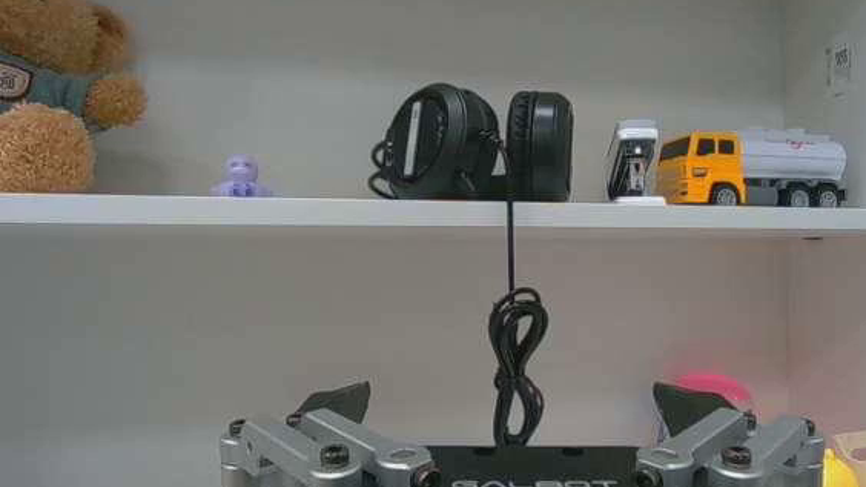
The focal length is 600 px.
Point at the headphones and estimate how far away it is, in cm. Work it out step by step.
Pixel: (438, 148)
Edges: (384, 139), (570, 147)
Span in the image = sqrt((570 - 384)^2 + (147 - 139)^2) = 186 px
Actual span ≈ 15.2 cm
Depth = focal length * actual span / span in the image = 600 * 15.2 / 186 = 49.0 cm
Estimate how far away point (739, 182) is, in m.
0.605
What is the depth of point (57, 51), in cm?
50.0
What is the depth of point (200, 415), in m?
0.601
